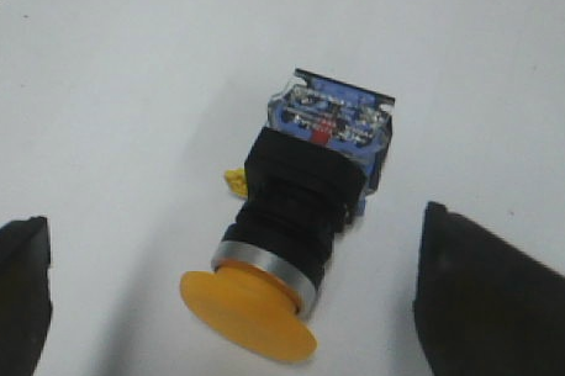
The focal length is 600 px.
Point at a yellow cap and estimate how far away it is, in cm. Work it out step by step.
Pixel: (241, 300)
Edge pixels: (189, 272), (316, 345)
Size in the image = sqrt((316 - 189)^2 + (345 - 272)^2) = 146 px
Physical size: about 3.7 cm
Depth = focal length * physical size / size in the image = 600 * 3.7 / 146 = 15.2 cm
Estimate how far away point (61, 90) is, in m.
0.232
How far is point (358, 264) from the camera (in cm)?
18.4
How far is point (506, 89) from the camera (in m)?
0.210
